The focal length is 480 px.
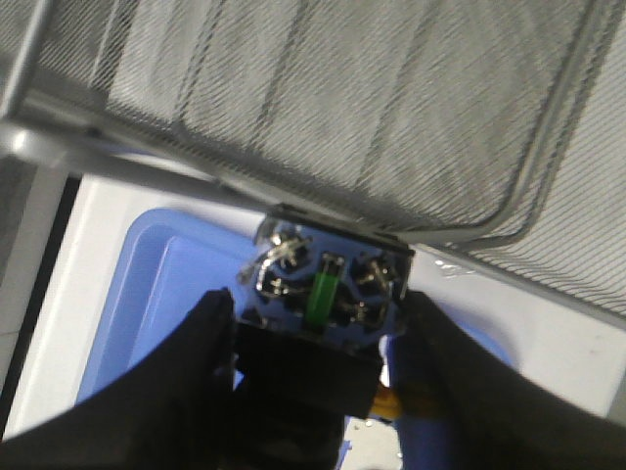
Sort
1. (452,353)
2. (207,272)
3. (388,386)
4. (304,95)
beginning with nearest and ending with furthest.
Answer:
(452,353)
(388,386)
(304,95)
(207,272)

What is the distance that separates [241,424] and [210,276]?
1.067 ft

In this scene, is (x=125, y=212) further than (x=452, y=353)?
Yes

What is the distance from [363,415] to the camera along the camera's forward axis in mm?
104

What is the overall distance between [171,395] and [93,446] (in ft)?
0.044

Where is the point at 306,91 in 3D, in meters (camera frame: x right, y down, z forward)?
(-0.004, -0.061, 0.239)

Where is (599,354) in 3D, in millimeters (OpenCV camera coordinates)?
(190, 94, 323)

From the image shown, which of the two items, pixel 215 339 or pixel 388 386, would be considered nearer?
pixel 215 339

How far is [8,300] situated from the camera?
0.453 m

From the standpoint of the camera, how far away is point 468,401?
0.239 feet

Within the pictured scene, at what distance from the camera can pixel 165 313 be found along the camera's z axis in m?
0.435

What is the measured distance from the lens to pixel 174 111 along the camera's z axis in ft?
0.843

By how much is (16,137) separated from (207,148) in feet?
0.295

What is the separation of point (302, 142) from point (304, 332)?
0.147m

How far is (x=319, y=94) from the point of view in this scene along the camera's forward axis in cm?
23.8

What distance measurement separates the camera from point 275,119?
24.2cm

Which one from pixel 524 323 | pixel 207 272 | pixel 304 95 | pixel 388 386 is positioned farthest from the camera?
pixel 207 272

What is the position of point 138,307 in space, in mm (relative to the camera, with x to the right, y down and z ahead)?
(-157, 85, 432)

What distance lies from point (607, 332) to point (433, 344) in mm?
295

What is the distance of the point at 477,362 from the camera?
0.084m

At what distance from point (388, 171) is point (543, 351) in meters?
0.202

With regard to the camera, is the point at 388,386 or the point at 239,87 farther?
the point at 239,87

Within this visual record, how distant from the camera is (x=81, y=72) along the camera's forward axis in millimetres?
253
